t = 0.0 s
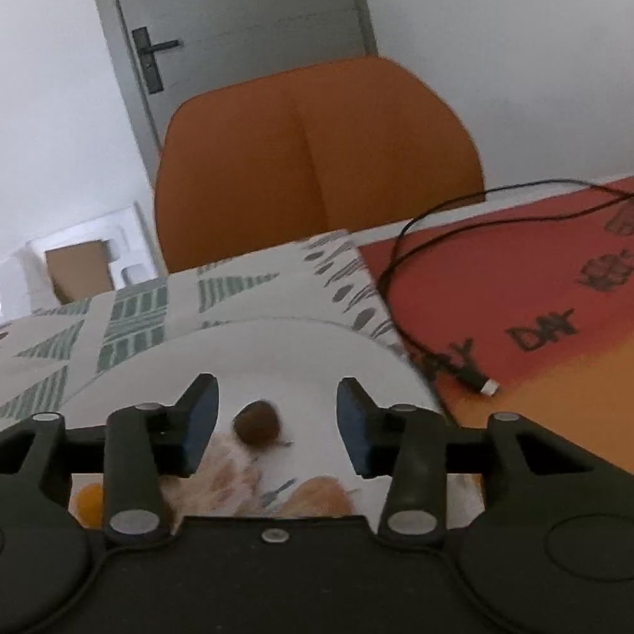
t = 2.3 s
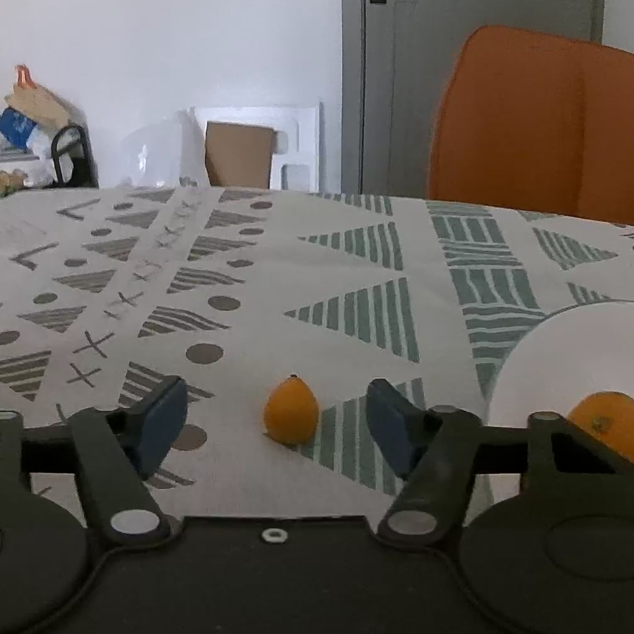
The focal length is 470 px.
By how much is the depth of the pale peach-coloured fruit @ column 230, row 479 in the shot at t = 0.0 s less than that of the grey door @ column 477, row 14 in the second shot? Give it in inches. 41.2 in.
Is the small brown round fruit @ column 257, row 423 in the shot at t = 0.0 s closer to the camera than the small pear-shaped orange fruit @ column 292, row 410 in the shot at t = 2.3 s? No.
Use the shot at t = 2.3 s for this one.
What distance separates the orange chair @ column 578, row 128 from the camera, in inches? 21.6 in.
